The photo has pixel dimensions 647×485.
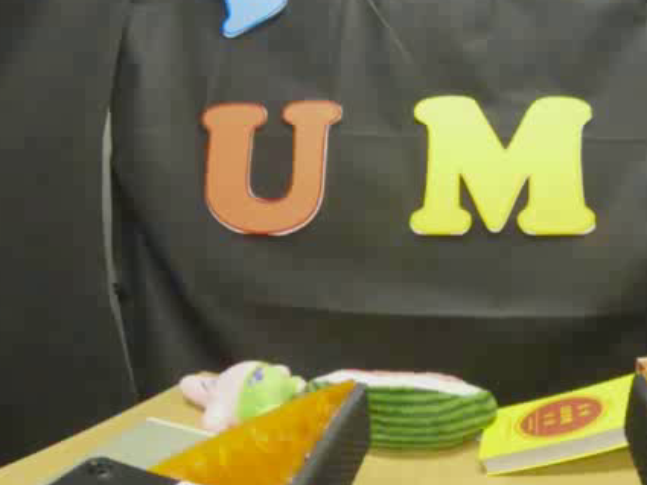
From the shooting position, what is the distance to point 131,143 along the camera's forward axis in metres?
1.104

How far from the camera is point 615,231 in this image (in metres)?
0.771

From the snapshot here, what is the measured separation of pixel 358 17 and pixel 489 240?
23.26 inches

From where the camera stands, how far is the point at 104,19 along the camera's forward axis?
3.427 feet

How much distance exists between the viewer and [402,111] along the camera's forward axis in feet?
2.975

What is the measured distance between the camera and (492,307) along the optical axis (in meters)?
0.864

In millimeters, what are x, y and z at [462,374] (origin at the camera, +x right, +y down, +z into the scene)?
(250, 299, 897)

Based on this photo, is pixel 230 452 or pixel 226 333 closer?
pixel 230 452

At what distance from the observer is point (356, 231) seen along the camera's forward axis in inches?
37.65

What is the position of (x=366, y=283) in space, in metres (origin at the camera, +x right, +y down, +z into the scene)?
(0.080, 0.091, 0.955)

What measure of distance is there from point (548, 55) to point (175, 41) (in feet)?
2.863

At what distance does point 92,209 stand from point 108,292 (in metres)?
0.239

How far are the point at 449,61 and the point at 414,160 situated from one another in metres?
0.232

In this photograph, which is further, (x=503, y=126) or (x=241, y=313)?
(x=241, y=313)

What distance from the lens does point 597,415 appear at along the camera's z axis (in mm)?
574

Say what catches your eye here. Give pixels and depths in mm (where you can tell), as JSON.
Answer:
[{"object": "green-and-white plush slice", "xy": [417, 408], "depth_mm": 667}, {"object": "grey flat sheet", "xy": [145, 440]}, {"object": "pink-and-green soft toy", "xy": [244, 391], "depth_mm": 780}, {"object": "yellow book", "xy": [560, 421], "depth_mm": 606}]

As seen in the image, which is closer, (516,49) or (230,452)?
(230,452)

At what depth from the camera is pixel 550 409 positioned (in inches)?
25.74
